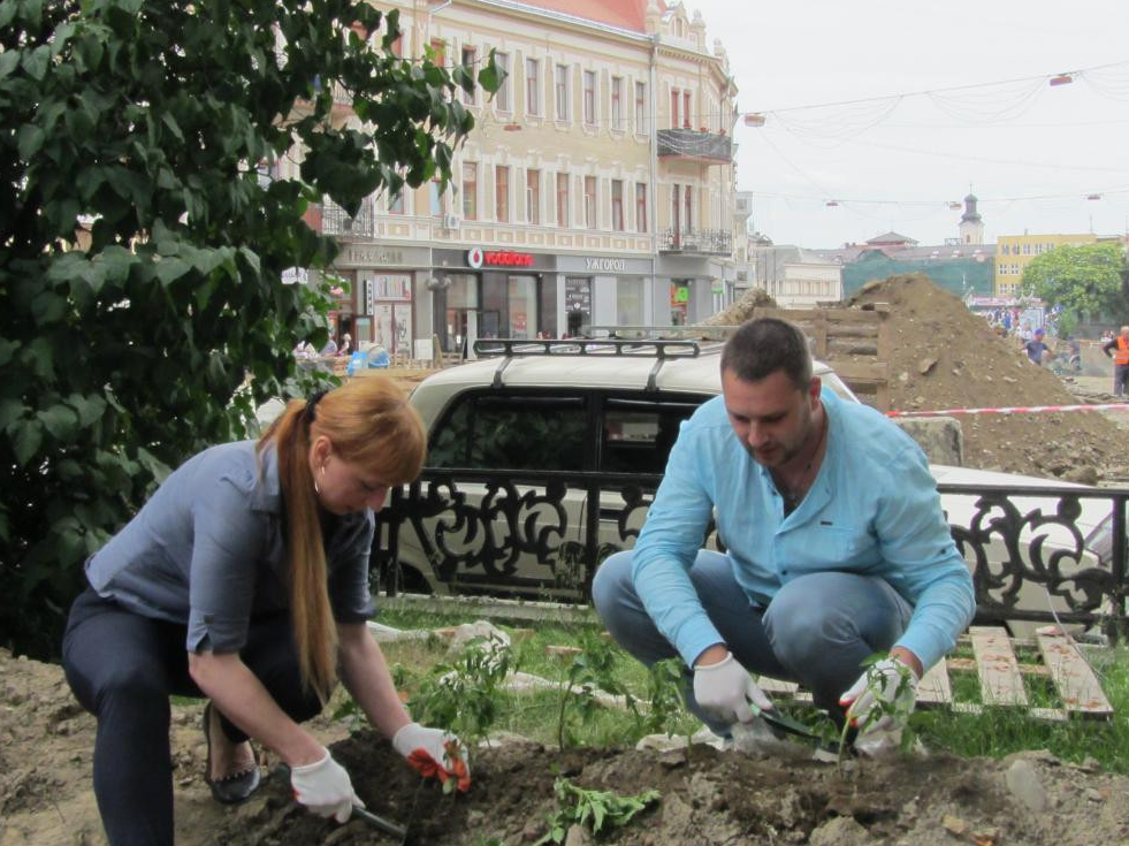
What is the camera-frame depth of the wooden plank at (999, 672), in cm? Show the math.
Opposite edges: (990, 627), (1006, 706)
Physical size parallel to the image plane: about 25.9 cm
Size in the image = sqrt((1006 - 990)^2 + (706 - 627)^2) = 81 px
Focal length: about 1410 px
Distance = focal length * physical size / size in the image = 1410 * 25.9 / 81 = 450.9 cm
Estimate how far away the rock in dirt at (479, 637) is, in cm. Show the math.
Opposite edges: (447, 644), (510, 636)
Physical size parallel to the image plane: about 26.2 cm
Size in the image = sqrt((510 - 447)^2 + (644 - 636)^2) = 64 px
Distance = focal length * physical size / size in the image = 1410 * 26.2 / 64 = 577.2 cm
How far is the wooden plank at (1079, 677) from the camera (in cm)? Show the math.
Opposite edges: (1049, 626), (1090, 716)
Physical size parallel to the image plane: about 30.3 cm
Size in the image = sqrt((1090 - 1049)^2 + (716 - 626)^2) = 99 px
Distance = focal length * physical size / size in the image = 1410 * 30.3 / 99 = 431.5 cm
